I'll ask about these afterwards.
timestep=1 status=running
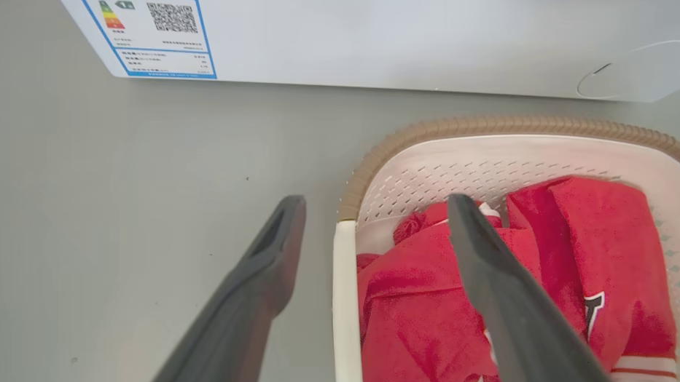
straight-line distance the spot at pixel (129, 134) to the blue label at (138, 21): 4.8 inches
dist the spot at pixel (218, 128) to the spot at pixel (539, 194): 11.2 inches
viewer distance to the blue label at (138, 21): 9.0 inches
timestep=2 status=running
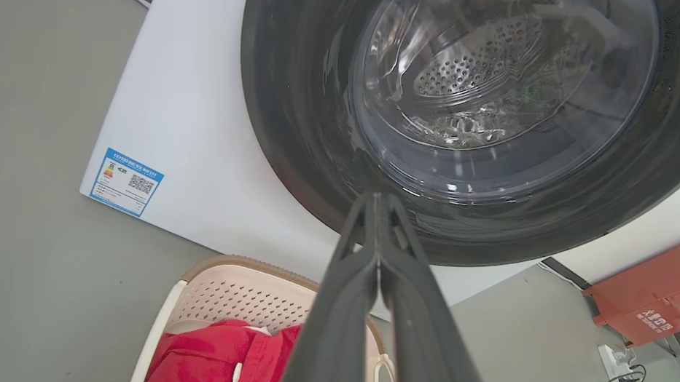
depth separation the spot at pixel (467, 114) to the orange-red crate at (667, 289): 27.7 inches
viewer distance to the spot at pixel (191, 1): 11.6 inches
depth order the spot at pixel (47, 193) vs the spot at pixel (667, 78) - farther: the spot at pixel (47, 193)
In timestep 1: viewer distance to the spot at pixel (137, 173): 12.4 inches
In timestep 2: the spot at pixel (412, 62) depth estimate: 13.9 inches
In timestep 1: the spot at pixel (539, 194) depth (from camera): 10.4 inches
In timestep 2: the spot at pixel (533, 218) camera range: 16.7 inches
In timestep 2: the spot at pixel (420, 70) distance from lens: 14.2 inches
